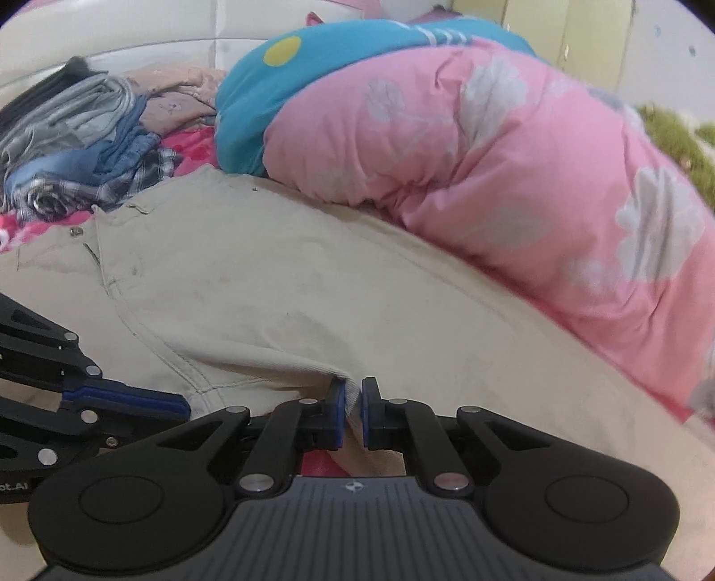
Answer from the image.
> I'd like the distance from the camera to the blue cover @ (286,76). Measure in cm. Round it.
33 centimetres
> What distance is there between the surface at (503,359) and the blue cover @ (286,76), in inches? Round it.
15 inches
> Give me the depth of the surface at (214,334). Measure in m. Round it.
0.18 metres
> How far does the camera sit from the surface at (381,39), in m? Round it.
0.31 metres
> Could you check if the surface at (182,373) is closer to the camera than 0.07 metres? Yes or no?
no
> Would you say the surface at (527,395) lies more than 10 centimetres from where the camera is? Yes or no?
yes
